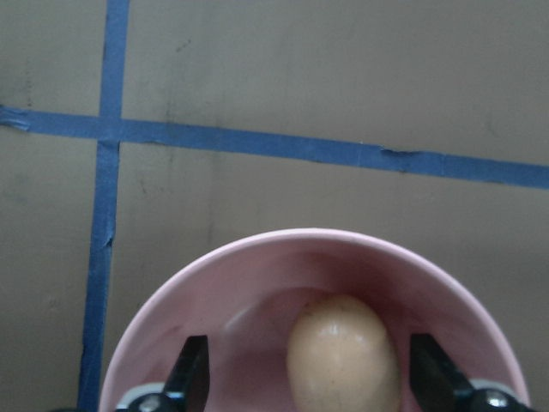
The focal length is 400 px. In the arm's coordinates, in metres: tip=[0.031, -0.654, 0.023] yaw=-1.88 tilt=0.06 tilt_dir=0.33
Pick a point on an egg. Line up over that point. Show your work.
Egg: at (341, 362)
Going straight down, the gripper lands at: (307, 349)
Error right in the image: about 0.011 m
Error up in the image: about 0.005 m, ignoring height (the point only appears below the landing spot because of the viewpoint)
Image right, in the arm's axes = (cos(yaw), sin(yaw)) = (cos(-1.88), sin(-1.88)) = (-0.304, -0.953)
Image up, in the arm's axes = (-sin(yaw), cos(yaw)) = (0.953, -0.304)
Move = error right * image right + error up * image up = 0.011 * (-0.304, -0.953) + 0.005 * (0.953, -0.304) = (0.001, -0.012) m
Goal = tip + move = (0.031, -0.654) + (0.001, -0.012) = (0.032, -0.666) m
Distance to move = sqrt(0.001^2 + (-0.012)^2) = 0.012 m
Lined up before moving (within 0.02 m)? 0.012 < 0.02, so yes
